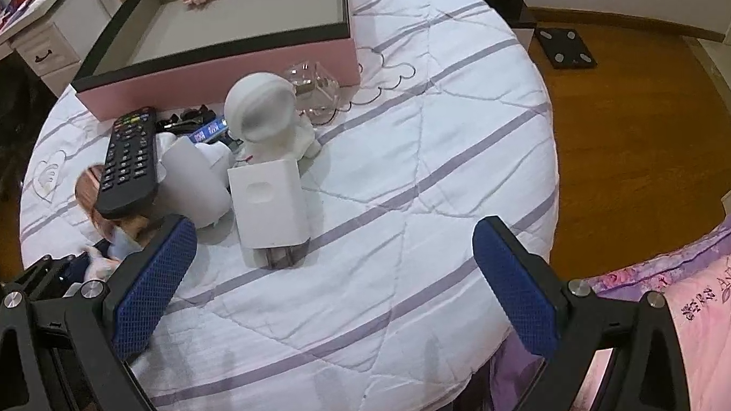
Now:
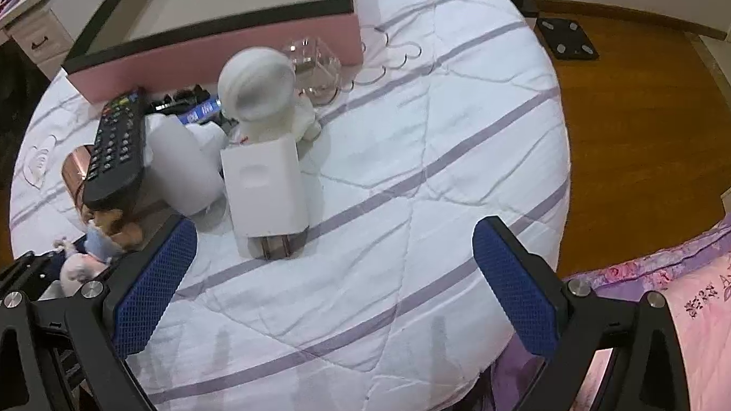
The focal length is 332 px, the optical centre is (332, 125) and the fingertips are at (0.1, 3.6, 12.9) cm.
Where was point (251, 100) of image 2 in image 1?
[255, 122]
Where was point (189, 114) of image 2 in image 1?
[196, 133]
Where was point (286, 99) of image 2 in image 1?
[287, 121]
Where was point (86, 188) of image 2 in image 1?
[100, 200]
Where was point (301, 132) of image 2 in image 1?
[302, 151]
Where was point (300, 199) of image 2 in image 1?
[301, 213]
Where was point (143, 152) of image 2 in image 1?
[156, 168]
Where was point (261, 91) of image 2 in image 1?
[264, 114]
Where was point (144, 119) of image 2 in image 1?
[155, 138]
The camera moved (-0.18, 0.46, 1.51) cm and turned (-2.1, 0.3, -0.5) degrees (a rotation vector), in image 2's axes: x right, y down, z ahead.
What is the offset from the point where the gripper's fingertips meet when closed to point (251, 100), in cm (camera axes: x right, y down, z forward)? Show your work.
In image 1: (255, 122)
Lens distortion: small
With the camera's turn undone = (255, 122) rotated by (2.1, -0.3, 0.5) degrees = (253, 109)
Shift in y = 109 - 100 = 9 px, too small to triangulate
Depth by eye: about 17.6 cm
Right of the camera = (x - centre x) * depth / focal length = (251 - 332) * 17.6 / 332 = -4.3 cm
Down from the camera = (y - centre y) * depth / focal length = (100 - 125) * 17.6 / 332 = -1.3 cm
From the fingertips = (right, down, depth) - fingertips = (-4.3, -1.3, 17.6) - (0.1, 3.6, 12.9) = (-4.4, -4.9, 4.7) cm
Between the fingers? no
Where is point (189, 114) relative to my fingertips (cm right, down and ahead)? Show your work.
In image 1: (196, 133)
Lens distortion: small
With the camera's turn undone = (196, 133) rotated by (2.1, -0.3, 0.5) degrees = (194, 120)
Shift in y = 120 - 114 = 6 px, too small to triangulate
Depth by eye: about 22.3 cm
Right of the camera: about -10.2 cm
Down from the camera: about -0.8 cm
From the fingertips = (right, down, depth) - fingertips = (-10.2, -0.8, 22.3) - (0.1, 3.6, 12.9) = (-10.3, -4.4, 9.4) cm
Between the fingers? no
